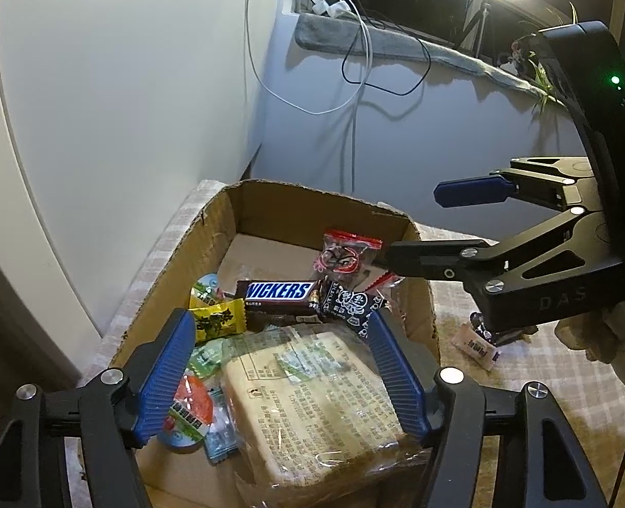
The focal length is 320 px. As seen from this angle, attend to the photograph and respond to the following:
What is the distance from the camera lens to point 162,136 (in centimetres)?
25.9

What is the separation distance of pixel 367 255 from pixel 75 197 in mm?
233

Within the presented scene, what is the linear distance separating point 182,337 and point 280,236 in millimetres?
214

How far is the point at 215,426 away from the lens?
0.547ft

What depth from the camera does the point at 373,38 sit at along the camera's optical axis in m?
0.554

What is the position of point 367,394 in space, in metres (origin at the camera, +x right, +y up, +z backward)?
(0.029, -0.071, -0.149)

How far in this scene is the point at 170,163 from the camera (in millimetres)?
292

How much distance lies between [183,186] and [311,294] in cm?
21.9

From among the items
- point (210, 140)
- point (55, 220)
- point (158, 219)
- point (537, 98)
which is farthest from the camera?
point (537, 98)

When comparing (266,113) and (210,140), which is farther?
(266,113)

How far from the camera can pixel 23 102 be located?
9.2cm

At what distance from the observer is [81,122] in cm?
14.3

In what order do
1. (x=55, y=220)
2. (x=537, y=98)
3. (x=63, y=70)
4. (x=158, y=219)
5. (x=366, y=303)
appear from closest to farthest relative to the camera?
(x=63, y=70) → (x=55, y=220) → (x=366, y=303) → (x=158, y=219) → (x=537, y=98)

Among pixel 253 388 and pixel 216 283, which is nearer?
pixel 253 388

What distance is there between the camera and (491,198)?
0.192 m

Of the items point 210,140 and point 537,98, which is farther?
point 537,98

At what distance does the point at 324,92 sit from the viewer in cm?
65.3

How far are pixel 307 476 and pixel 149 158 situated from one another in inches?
10.50

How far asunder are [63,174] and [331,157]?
0.681m

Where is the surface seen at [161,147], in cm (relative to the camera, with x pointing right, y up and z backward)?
(-14.1, 9.9, -26.2)

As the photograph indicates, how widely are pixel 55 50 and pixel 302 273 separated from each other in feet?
0.844

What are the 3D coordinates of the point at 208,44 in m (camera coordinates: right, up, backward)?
(-0.113, 0.236, -0.287)

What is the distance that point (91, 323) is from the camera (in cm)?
19.4
